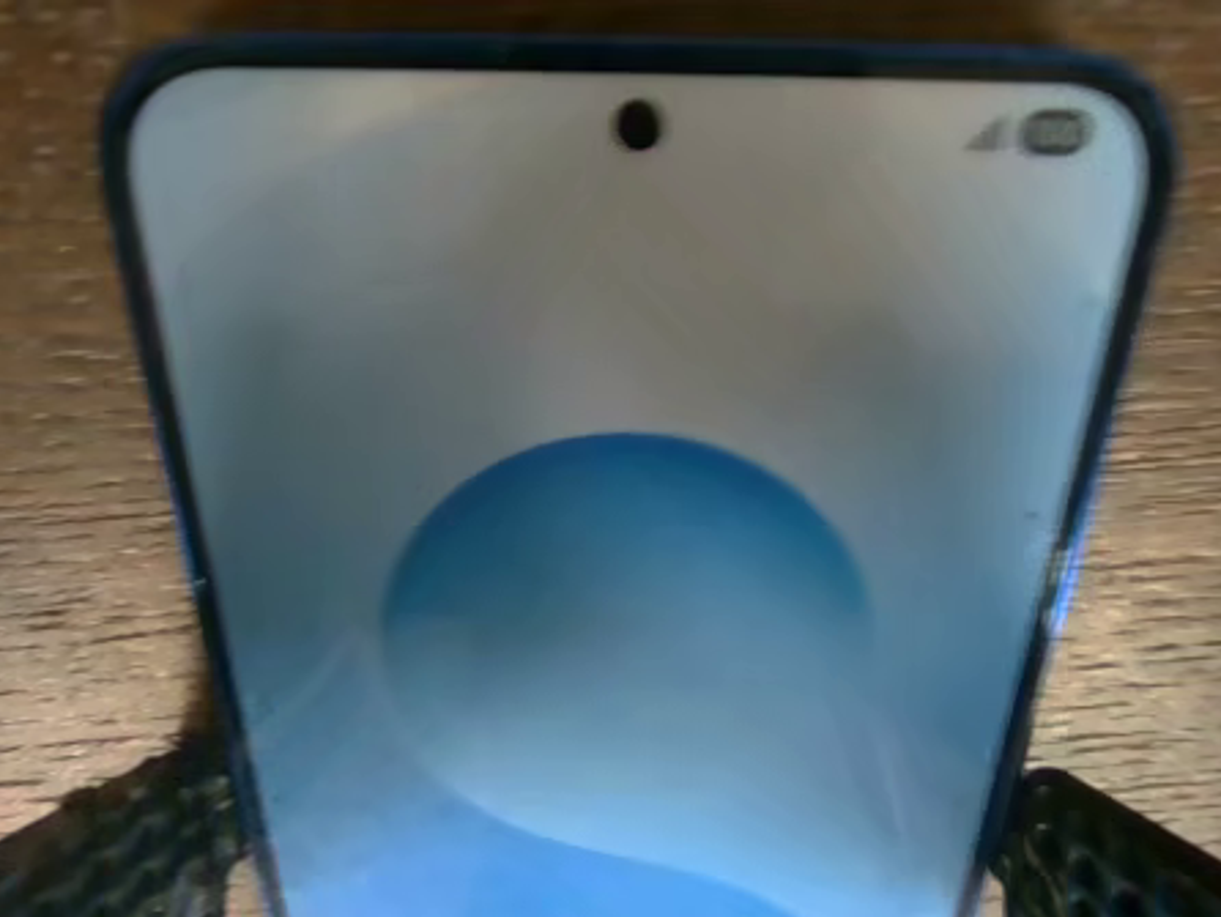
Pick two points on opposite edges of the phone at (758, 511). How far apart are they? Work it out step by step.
Physical size: about 7.5 cm
Edges: (179, 511), (1085, 511)
Size in the image = 1085 - 179 = 906 px
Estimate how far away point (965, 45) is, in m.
0.067
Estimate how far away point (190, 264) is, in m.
0.064
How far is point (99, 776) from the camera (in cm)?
9.7
